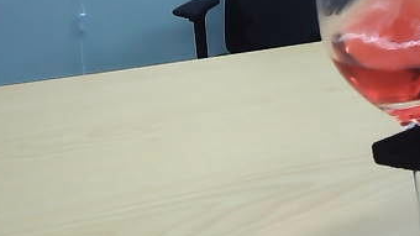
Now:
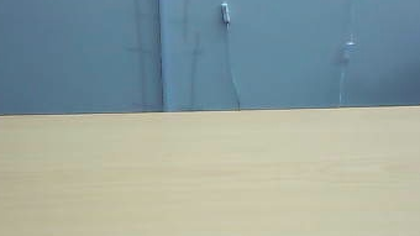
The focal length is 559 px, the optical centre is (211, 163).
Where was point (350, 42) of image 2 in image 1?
[82, 13]
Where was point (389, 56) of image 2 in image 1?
[123, 23]
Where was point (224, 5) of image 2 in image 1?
out of view
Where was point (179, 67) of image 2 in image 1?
out of view
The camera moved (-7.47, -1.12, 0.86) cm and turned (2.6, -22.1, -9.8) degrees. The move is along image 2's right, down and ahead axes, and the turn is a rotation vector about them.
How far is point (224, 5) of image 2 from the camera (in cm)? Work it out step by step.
Same point in image 1: out of view, so can't triangulate
Depth by eye ≈ 178.3 cm
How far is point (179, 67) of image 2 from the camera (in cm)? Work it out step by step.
Same point in image 1: out of view, so can't triangulate
Depth by eye ≈ 185.6 cm
